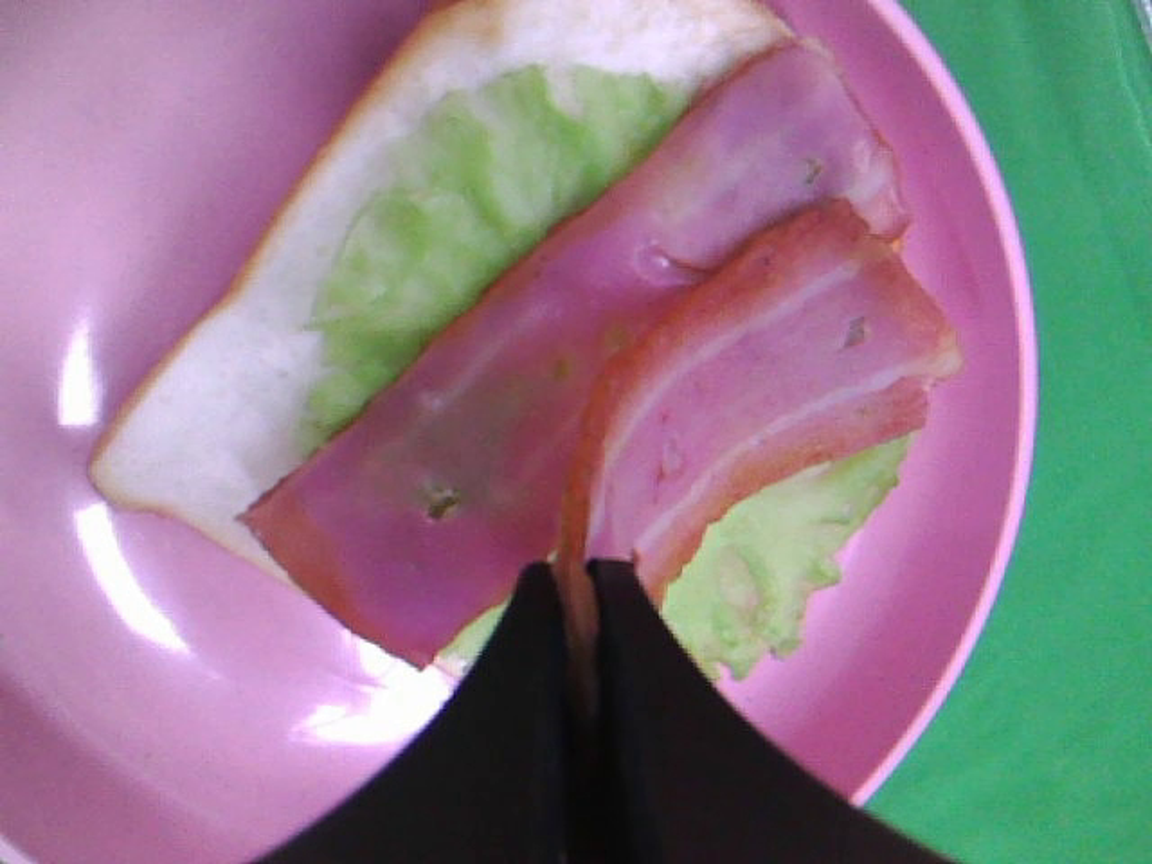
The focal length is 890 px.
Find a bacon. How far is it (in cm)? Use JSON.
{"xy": [409, 522], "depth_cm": 14.5}
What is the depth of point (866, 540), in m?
0.18
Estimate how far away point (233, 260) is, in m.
0.16
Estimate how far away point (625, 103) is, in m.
0.15
